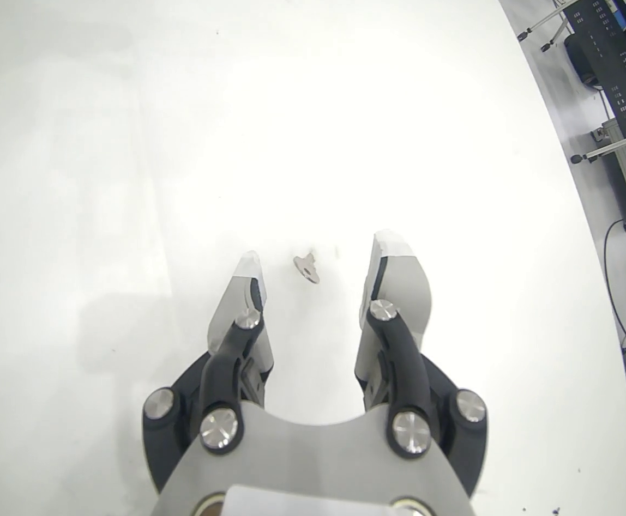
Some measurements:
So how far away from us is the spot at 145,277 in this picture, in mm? 135 millimetres.
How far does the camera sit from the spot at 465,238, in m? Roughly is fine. 0.23 metres.
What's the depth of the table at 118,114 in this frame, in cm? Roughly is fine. 14 centimetres.
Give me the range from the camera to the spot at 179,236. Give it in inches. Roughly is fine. 6 inches.
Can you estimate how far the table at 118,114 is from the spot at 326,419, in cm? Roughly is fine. 22 centimetres.
